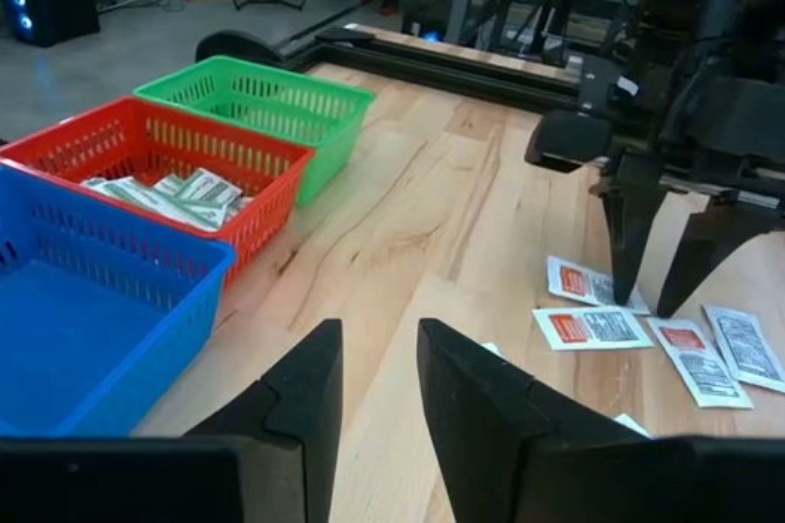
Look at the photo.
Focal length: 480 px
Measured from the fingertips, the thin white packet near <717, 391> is 24.5cm away.
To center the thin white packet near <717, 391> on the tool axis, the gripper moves 19.1cm to the right and 9.7cm down.
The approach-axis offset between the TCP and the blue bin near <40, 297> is 13.9cm.
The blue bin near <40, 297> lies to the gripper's left.
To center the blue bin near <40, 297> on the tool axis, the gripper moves 17.2cm to the left and 5.2cm down.
